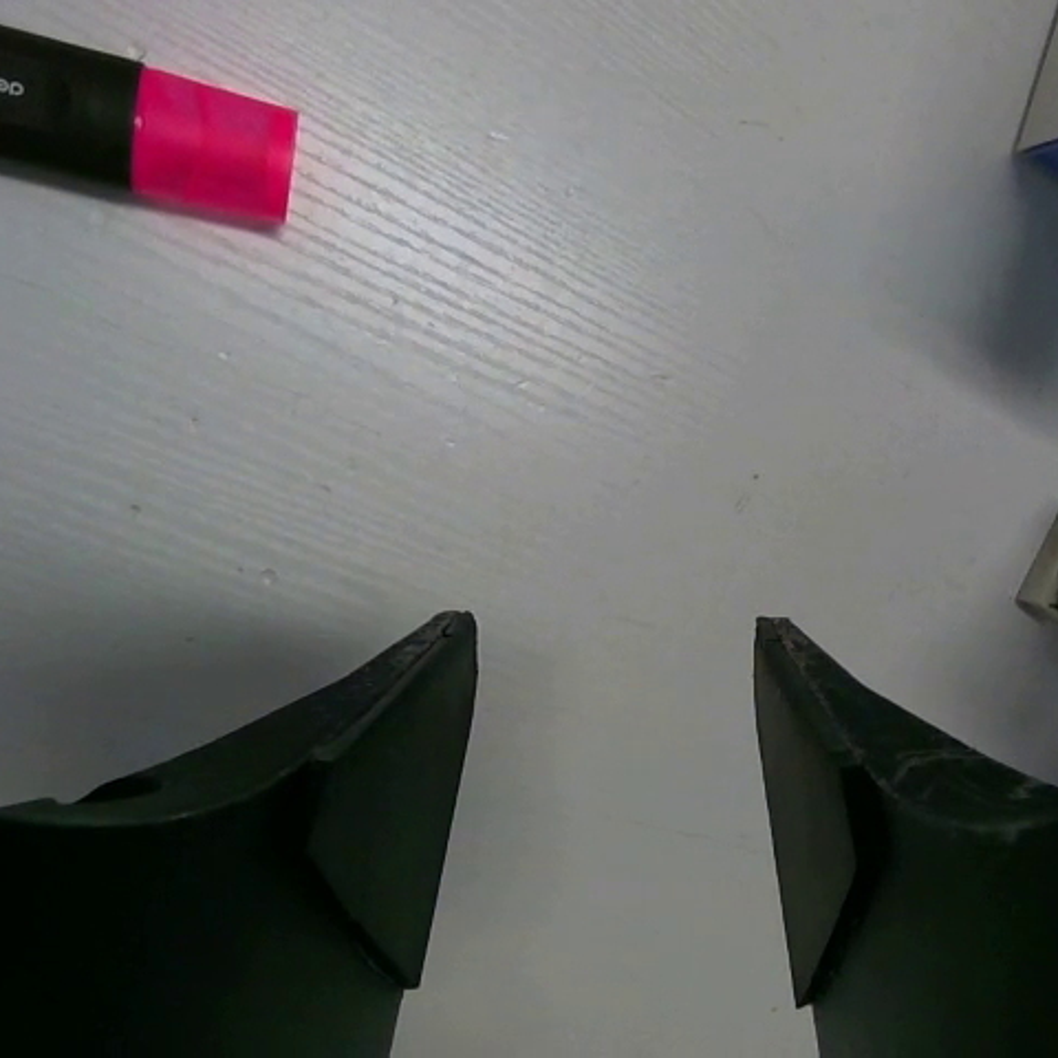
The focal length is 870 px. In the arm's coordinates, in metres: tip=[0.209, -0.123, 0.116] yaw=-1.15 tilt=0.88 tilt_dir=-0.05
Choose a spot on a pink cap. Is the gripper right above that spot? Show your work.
Pink cap: pixel (214, 148)
Where the gripper would land: (445, 554)
Error right in the image ≈ -0.054 m
Error up in the image ≈ 0.098 m
Image right, in the arm's axes = (cos(yaw), sin(yaw)) = (cos(-1.15), sin(-1.15)) = (0.408, -0.913)
Image up, in the arm's axes = (-sin(yaw), cos(yaw)) = (0.913, 0.408)
Move = error right · image right + error up · image up = -0.054 · (0.408, -0.913) + 0.098 · (0.913, 0.408) = (0.067, 0.089) m
New position = tip + move = (0.209, -0.123) + (0.067, 0.089) = (0.276, -0.034) m
Distance to move = √(0.067² + 0.089²) = 0.111 m
Lined up (within 0.02 m)? 0.111 ≥ 0.02, so no
